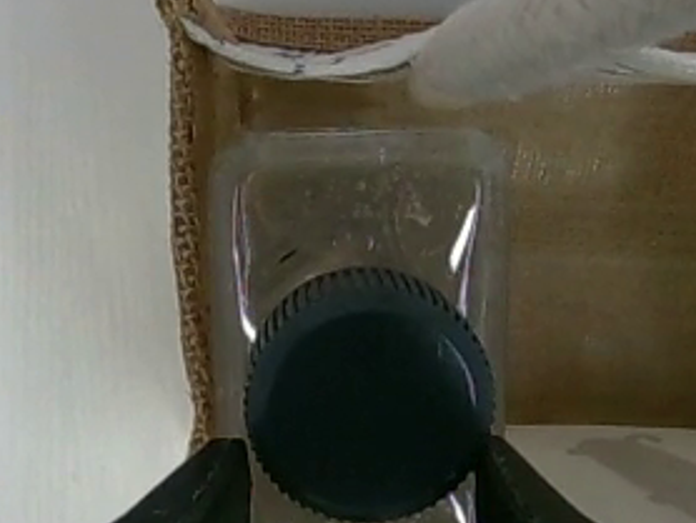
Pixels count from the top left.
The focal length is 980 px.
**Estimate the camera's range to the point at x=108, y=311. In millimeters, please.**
about 309 mm

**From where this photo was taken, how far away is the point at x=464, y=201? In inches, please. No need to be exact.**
about 6 in

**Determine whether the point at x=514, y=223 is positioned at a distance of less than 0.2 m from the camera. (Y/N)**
N

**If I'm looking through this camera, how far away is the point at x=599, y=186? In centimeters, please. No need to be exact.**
about 31 cm

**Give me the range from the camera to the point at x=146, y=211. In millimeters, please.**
about 304 mm

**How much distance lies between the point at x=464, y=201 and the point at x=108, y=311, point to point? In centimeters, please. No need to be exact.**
about 19 cm

